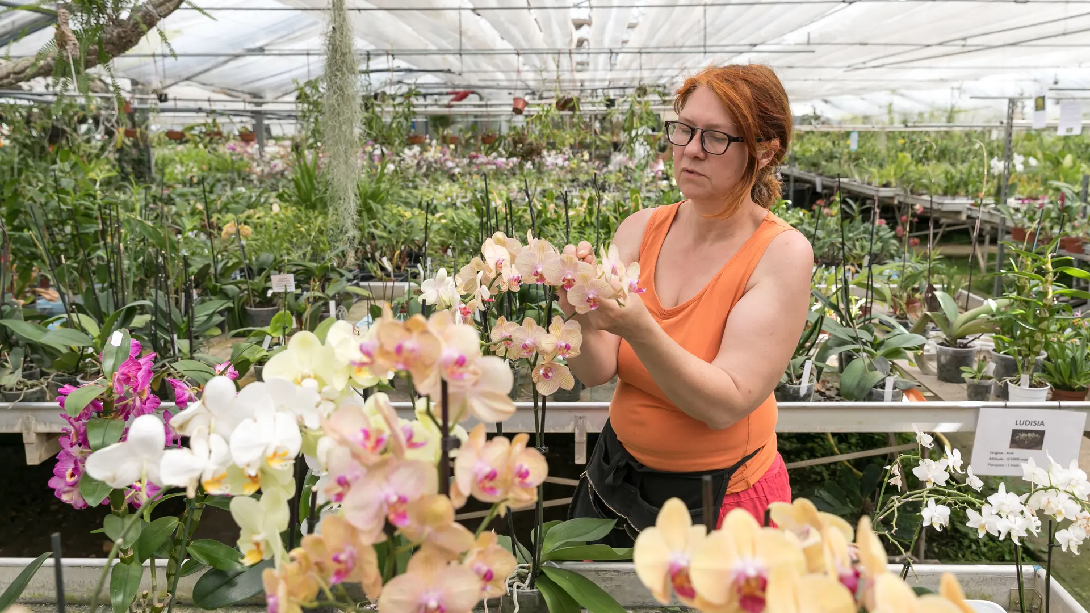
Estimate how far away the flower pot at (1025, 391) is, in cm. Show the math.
Opposite edges: (1007, 390), (1050, 390)
Physical size ≈ 10.3 cm
Size in the image = 1050 − 1007 = 43 px
Focal length ≈ 790 px
Depth = focal length × physical size ÷ size in the image = 790 × 10.3 ÷ 43 = 189.2 cm
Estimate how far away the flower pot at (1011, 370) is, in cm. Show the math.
Opposite edges: (990, 357), (1045, 357)
Physical size ≈ 14.5 cm
Size in the image = 1045 − 990 = 55 px
Depth = focal length × physical size ÷ size in the image = 790 × 14.5 ÷ 55 = 208.3 cm
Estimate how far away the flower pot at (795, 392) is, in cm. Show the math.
Opposite edges: (775, 392), (814, 392)
Physical size ≈ 9.4 cm
Size in the image = 814 − 775 = 39 px
Depth = focal length × physical size ÷ size in the image = 790 × 9.4 ÷ 39 = 190.4 cm
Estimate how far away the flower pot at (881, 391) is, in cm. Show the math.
Opposite edges: (869, 393), (903, 393)
Physical size ≈ 8.3 cm
Size in the image = 903 − 869 = 34 px
Depth = focal length × physical size ÷ size in the image = 790 × 8.3 ÷ 34 = 192.9 cm
